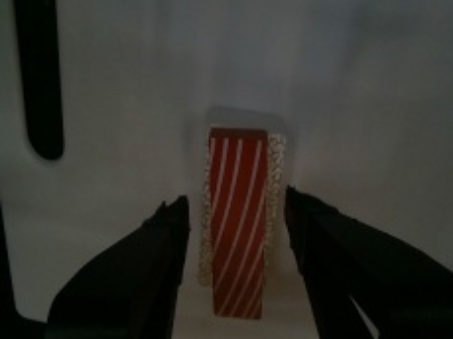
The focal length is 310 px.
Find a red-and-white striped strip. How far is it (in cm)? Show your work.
Location: (239, 158)
Opposite edges: (211, 223), (264, 223)
Span in pixels = 264 - 211 = 53 px
Actual span ≈ 2.6 cm
Distance from the camera = focal length × actual span / span in pixels = 310 × 2.6 / 53 = 15.2 cm
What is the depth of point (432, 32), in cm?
14.3
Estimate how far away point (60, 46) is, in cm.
17.1
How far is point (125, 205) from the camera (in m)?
0.199
